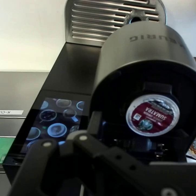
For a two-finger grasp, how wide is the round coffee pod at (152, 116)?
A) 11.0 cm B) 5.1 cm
B) 5.1 cm
